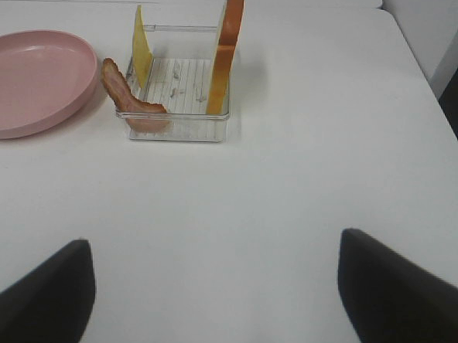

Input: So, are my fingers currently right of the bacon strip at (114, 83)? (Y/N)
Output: Y
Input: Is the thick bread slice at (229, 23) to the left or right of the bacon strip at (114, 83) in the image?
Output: Right
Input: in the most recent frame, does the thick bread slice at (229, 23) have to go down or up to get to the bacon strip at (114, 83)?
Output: Down
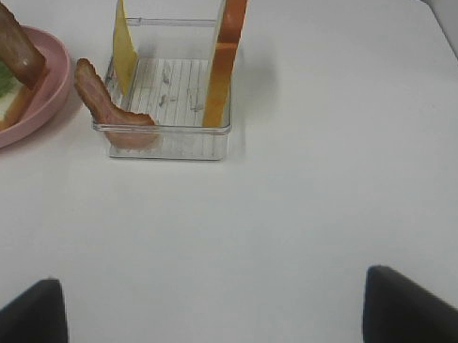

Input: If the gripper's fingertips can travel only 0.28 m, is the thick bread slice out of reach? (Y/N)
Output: Y
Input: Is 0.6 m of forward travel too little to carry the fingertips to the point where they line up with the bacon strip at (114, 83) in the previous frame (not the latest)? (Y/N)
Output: N
